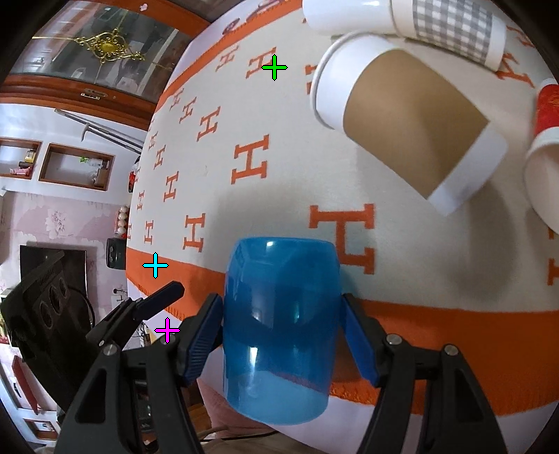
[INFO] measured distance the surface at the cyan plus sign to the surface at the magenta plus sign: 4.2 in.
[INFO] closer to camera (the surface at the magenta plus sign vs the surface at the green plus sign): The surface at the green plus sign.
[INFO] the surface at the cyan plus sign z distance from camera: 12.0 in.
